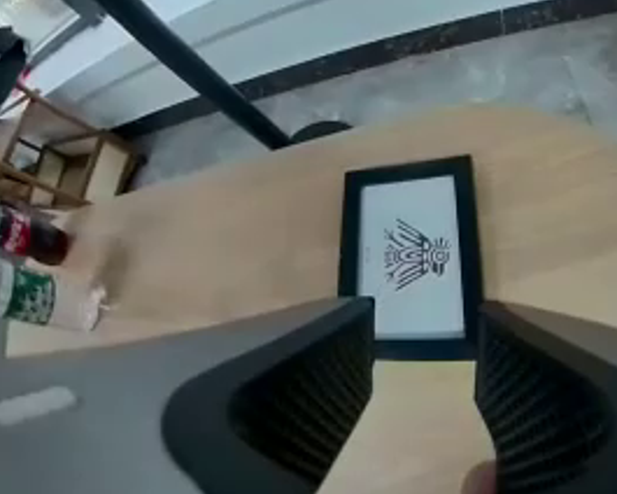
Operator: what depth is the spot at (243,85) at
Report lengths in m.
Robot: It's roughly 1.110 m from the lens.
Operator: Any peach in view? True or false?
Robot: false
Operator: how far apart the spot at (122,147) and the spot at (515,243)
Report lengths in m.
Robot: It's about 1.420 m.
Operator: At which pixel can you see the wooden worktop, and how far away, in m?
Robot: (608,215), 0.217 m
